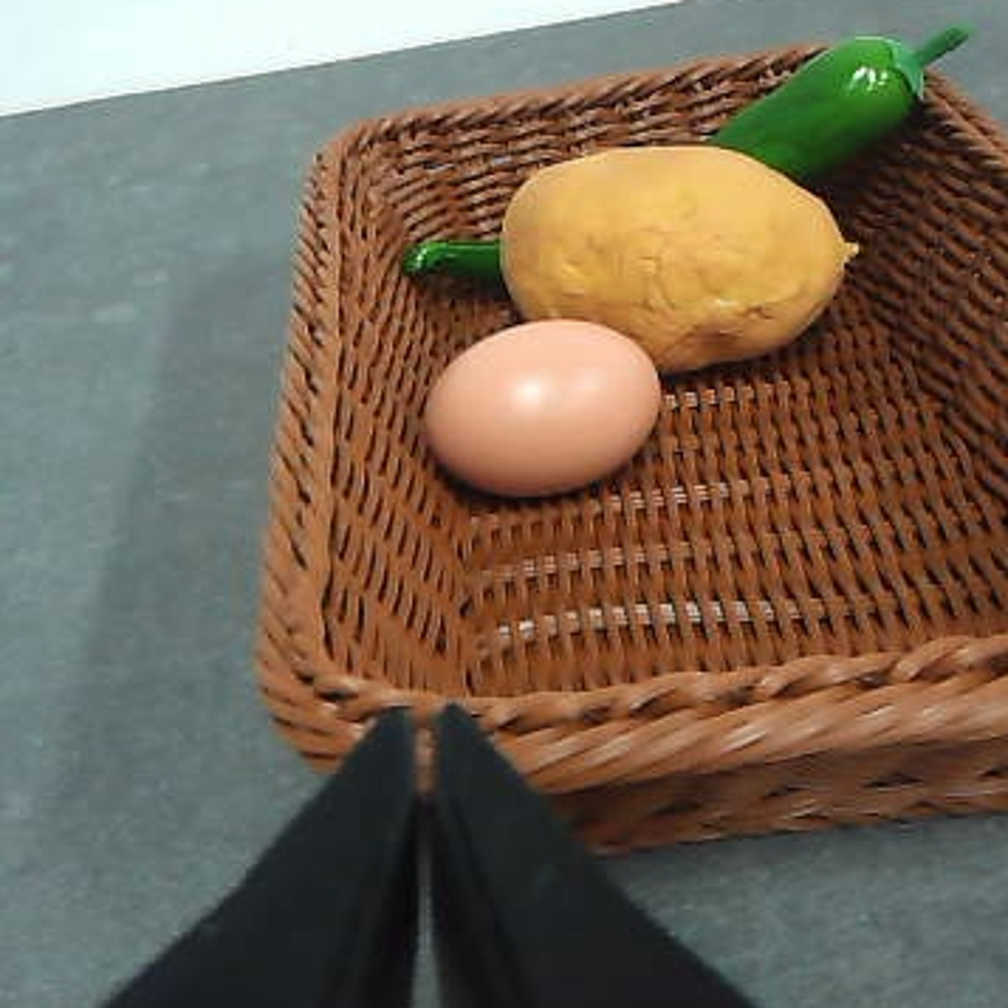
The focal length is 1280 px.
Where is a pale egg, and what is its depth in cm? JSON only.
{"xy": [543, 405], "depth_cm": 31.0}
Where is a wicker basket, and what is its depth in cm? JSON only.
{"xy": [348, 605], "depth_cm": 24.4}
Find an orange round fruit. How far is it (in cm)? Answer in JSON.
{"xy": [673, 252], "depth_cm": 33.4}
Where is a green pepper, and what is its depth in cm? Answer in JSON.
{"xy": [823, 103], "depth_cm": 38.1}
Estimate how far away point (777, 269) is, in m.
0.336
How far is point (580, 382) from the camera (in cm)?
31.3
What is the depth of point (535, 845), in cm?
9.3
